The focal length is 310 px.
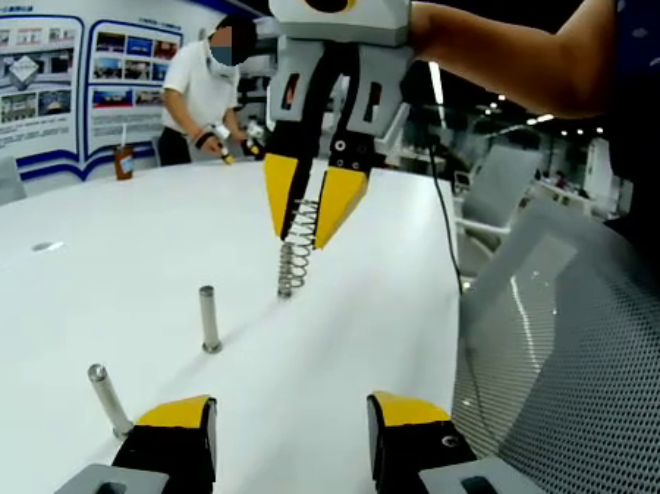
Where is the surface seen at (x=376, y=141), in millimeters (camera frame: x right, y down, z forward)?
(26, -57, 160)

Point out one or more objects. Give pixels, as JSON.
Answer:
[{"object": "mesh chair", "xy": [597, 377]}]

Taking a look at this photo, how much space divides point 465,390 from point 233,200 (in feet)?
2.086

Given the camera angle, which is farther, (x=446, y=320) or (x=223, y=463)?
(x=446, y=320)

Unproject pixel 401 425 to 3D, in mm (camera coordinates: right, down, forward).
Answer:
(24, 55, 84)

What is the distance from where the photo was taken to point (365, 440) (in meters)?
0.174

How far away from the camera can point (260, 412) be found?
185mm

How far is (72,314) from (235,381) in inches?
7.62

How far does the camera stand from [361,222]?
25.05 inches

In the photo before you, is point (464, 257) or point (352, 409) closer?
point (352, 409)

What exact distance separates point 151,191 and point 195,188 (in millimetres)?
128

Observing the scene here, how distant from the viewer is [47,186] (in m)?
1.466

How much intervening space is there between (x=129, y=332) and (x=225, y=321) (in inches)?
3.63

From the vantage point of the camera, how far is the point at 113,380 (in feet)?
0.577

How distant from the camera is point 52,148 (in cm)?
141.8

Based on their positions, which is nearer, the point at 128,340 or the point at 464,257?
the point at 128,340

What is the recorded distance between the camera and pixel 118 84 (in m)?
1.760

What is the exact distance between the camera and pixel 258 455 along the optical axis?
0.153 m
